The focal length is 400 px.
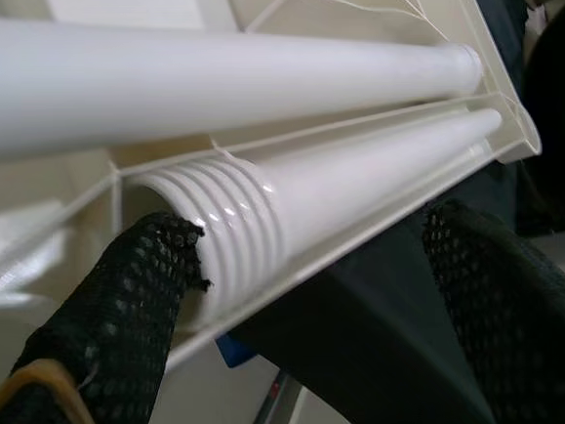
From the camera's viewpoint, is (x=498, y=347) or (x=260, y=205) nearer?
(x=498, y=347)

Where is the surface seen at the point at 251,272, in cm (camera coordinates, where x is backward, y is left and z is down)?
(-10.1, 0.8, 1.5)

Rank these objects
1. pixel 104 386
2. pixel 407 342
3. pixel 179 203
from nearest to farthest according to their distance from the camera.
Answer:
pixel 104 386 → pixel 179 203 → pixel 407 342

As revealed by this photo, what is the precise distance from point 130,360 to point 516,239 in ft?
0.240

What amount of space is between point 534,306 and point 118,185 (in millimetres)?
89

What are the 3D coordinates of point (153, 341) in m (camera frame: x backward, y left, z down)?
(-0.072, 0.024, 0.024)

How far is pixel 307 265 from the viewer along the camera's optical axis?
0.439 feet

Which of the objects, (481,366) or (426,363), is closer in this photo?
(481,366)

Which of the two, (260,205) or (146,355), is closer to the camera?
(146,355)

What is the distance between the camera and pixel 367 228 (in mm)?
170

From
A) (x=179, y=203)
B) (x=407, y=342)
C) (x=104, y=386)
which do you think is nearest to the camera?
(x=104, y=386)

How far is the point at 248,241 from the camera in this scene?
100 millimetres

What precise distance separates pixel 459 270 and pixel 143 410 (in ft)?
0.218

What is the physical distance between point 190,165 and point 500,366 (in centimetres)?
7.8

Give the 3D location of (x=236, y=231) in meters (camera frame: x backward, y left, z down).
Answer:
(-0.097, 0.011, 0.005)

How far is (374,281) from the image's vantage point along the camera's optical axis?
0.691ft

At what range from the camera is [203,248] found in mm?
90

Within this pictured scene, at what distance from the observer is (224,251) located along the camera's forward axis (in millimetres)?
95

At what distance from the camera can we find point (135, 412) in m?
0.065

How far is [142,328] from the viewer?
0.223 ft

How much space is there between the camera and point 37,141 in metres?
0.080

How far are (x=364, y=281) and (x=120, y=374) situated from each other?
158 mm
